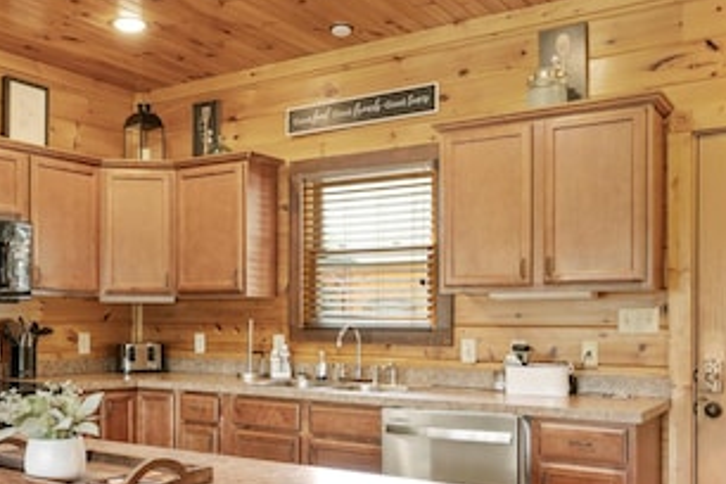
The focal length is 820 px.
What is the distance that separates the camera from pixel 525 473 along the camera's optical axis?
11.0 feet

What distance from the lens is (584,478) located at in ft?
10.7

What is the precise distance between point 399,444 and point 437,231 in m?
1.23

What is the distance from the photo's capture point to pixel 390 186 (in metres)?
4.55

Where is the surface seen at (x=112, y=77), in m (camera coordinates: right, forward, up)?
(-1.56, 5.08, 1.01)

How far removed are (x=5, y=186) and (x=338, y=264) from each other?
1838 millimetres

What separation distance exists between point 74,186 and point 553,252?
8.64 ft

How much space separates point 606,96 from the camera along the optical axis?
3941 millimetres

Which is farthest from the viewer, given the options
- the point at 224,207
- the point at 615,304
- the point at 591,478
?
the point at 224,207

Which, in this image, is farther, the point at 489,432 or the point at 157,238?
the point at 157,238

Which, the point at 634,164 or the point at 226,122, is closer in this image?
the point at 634,164

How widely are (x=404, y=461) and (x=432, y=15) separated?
2176 millimetres

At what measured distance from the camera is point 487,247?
3842mm

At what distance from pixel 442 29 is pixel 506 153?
0.93 metres

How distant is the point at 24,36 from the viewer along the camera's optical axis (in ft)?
14.2

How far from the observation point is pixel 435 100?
4418 millimetres

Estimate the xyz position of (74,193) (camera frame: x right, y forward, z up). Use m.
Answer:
(-1.64, 4.57, 0.27)

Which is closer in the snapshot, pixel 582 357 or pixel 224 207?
pixel 582 357

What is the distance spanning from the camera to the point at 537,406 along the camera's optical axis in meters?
3.39

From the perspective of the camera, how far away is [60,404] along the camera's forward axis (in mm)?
1689

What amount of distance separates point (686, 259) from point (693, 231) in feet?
0.41

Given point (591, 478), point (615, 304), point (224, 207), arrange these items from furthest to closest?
point (224, 207) → point (615, 304) → point (591, 478)

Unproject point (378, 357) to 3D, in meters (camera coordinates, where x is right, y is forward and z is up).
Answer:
(0.08, 4.45, -0.63)
